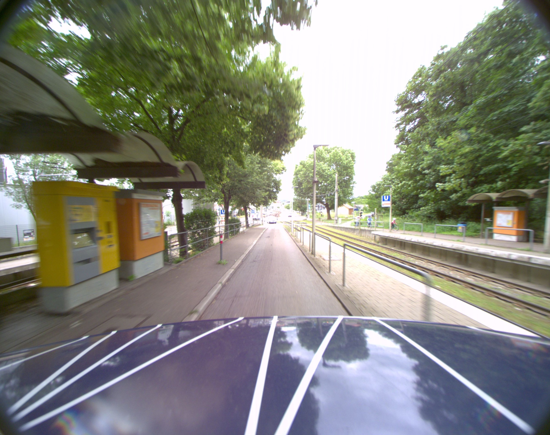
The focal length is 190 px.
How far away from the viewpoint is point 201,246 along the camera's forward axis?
373 inches

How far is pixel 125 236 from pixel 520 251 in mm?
15874

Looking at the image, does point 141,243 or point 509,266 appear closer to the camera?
point 141,243

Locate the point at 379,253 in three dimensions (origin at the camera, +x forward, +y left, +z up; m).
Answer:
(14.32, -7.69, -2.48)

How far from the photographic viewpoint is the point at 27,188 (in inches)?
740

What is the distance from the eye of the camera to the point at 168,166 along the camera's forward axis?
146 inches

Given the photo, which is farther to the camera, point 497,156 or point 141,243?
point 497,156

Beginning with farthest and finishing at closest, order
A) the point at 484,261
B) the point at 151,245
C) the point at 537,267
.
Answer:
the point at 484,261 > the point at 537,267 > the point at 151,245

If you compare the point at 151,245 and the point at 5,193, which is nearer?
the point at 151,245

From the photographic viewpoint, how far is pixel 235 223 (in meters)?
17.2

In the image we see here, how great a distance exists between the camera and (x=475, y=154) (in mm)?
14354

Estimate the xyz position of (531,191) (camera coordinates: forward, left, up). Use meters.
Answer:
(10.89, -14.38, 1.59)

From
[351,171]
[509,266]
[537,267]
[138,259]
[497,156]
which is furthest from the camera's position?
[351,171]

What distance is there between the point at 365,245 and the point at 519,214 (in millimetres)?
9557

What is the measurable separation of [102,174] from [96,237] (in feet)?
3.92

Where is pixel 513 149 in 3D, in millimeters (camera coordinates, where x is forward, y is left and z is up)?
(9390, -11548, 3427)

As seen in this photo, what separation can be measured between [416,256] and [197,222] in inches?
569

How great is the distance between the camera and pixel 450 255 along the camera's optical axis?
1014cm

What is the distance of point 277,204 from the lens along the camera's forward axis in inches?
1063

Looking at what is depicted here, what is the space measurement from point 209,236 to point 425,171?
19266 millimetres

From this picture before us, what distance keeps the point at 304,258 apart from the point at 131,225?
6.01m

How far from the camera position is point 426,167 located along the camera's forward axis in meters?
15.6

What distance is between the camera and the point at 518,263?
23.6ft
